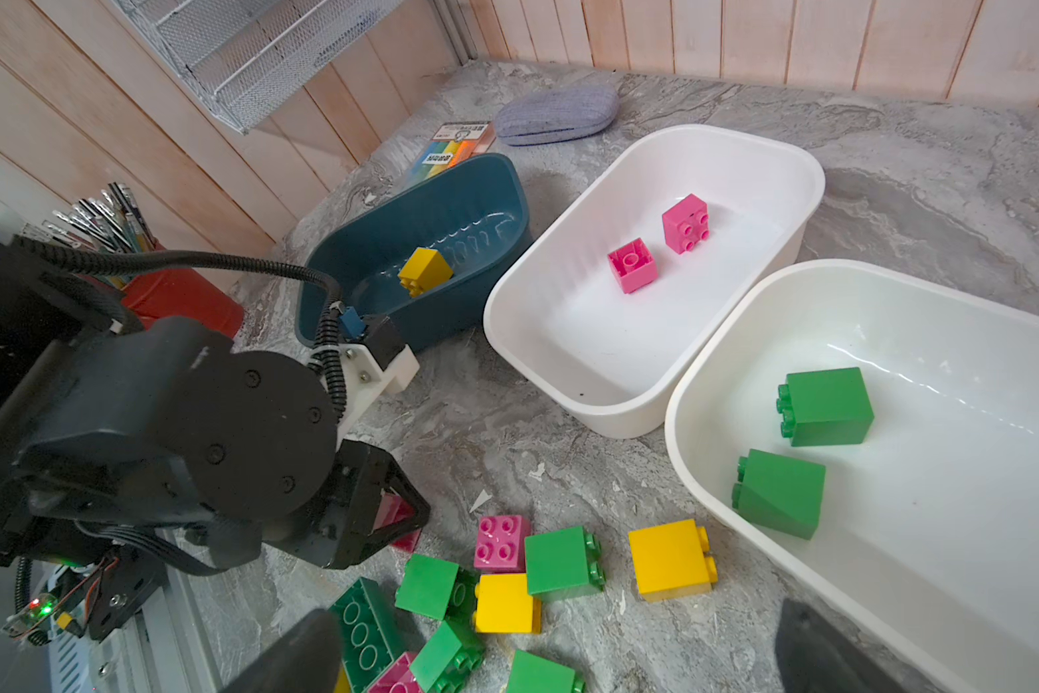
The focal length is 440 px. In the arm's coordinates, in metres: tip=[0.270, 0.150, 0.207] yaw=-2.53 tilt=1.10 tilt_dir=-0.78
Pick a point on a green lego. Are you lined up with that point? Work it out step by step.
Green lego: pixel (778, 486)
Where the gripper would land, going straight down: (662, 672)
Gap right in the picture ~ 0.079 m
Gap up in the picture ~ 0.078 m
Picture right, in the arm's axes = (cos(yaw), sin(yaw)) = (cos(-2.53), sin(-2.53)) = (-0.819, -0.574)
Picture up, in the arm's axes = (-sin(yaw), cos(yaw)) = (0.574, -0.819)
Move = gap right * picture right + gap up * picture up = 0.079 * (-0.819, -0.574) + 0.078 * (0.574, -0.819) = (-0.020, -0.109) m
New position = tip + move = (0.270, 0.150) + (-0.020, -0.109) = (0.250, 0.041) m
Length of the move = sqrt((-0.020)**2 + (-0.109)**2) = 0.111 m
Lined up (within 0.02 m)? 0.111 >= 0.02, so no
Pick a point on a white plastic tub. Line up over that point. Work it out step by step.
White plastic tub: pixel (1014, 541)
Where the gripper would land, going straight down: (662, 672)
Gap right in the picture ~ 0.183 m
Gap up in the picture ~ 0.048 m
Picture right, in the arm's axes = (cos(yaw), sin(yaw)) = (cos(-2.53), sin(-2.53)) = (-0.819, -0.574)
Picture up, in the arm's axes = (-sin(yaw), cos(yaw)) = (0.574, -0.819)
Move = gap right * picture right + gap up * picture up = 0.183 * (-0.819, -0.574) + 0.048 * (0.574, -0.819) = (-0.122, -0.144) m
New position = tip + move = (0.270, 0.150) + (-0.122, -0.144) = (0.148, 0.006) m
Length of the move = sqrt((-0.122)**2 + (-0.144)**2) = 0.189 m
Lined up to begin with (within 0.02 m)? 0.189 >= 0.02, so no
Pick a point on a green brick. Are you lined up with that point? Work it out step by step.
Green brick: pixel (823, 400)
Where the gripper would land, going straight down: (662, 672)
Gap right in the picture ~ 0.114 m
Gap up in the picture ~ 0.121 m
Picture right, in the arm's axes = (cos(yaw), sin(yaw)) = (cos(-2.53), sin(-2.53)) = (-0.819, -0.574)
Picture up, in the arm's axes = (-sin(yaw), cos(yaw)) = (0.574, -0.819)
Move = gap right * picture right + gap up * picture up = 0.114 * (-0.819, -0.574) + 0.121 * (0.574, -0.819) = (-0.024, -0.165) m
New position = tip + move = (0.270, 0.150) + (-0.024, -0.165) = (0.246, -0.015) m
Length of the move = sqrt((-0.024)**2 + (-0.165)**2) = 0.167 m
Lined up (within 0.02 m)? 0.167 >= 0.02, so no
